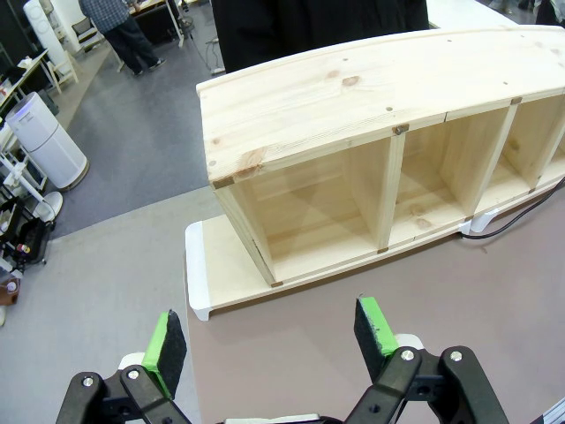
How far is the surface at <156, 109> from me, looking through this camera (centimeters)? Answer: 268.3 centimeters
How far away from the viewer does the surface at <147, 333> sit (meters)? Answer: 1.469 meters
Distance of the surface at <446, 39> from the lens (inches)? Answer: 15.6 inches
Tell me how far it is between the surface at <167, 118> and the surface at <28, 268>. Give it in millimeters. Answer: 1703 millimeters
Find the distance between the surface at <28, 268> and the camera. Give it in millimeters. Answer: 1891 millimeters
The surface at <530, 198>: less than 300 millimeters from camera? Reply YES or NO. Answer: NO
